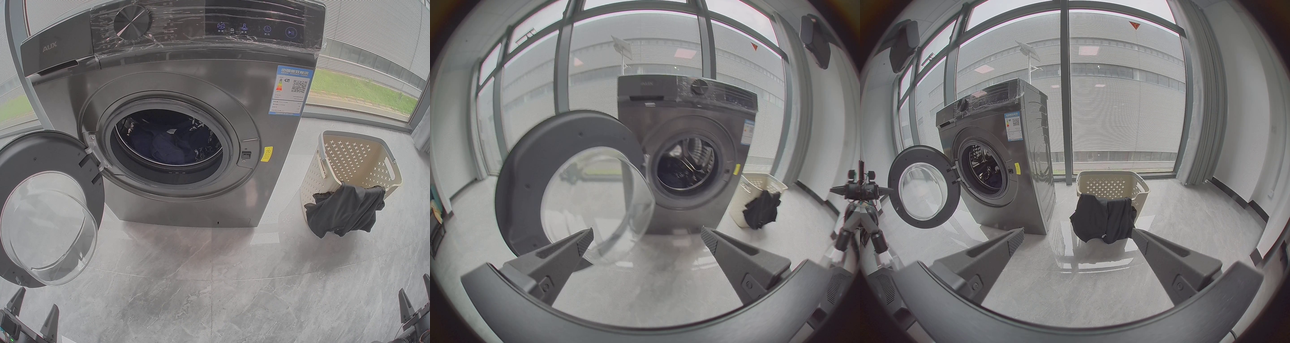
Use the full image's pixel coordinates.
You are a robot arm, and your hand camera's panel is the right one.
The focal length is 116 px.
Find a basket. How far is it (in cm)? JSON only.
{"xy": [1113, 185], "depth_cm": 75.8}
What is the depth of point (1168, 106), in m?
0.998
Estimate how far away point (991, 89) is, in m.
0.328
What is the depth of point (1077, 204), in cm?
51.9
